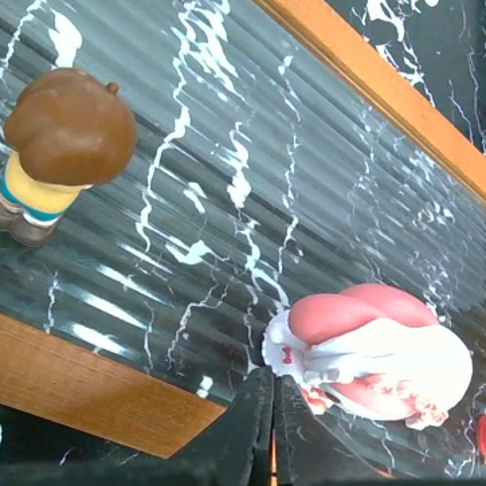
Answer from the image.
How wide is the pink toy seen at (x=365, y=349) from the gripper's point of view in centimeters?

3.7 centimetres.

How far away does the pink toy seen at (x=365, y=349) sit from the point where this was shot in centimeters?

13.5 centimetres.

What's the span of the pink toy seen at (x=365, y=349) along its longest direction in centimeters?

6.2 centimetres.

Can you tell how far the brown toy seen at (x=70, y=130) is from the camera in centimeters?

9.6 centimetres.

